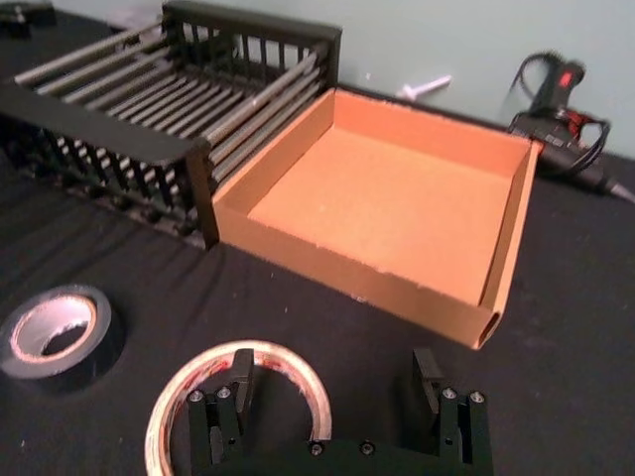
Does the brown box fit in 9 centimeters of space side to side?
No
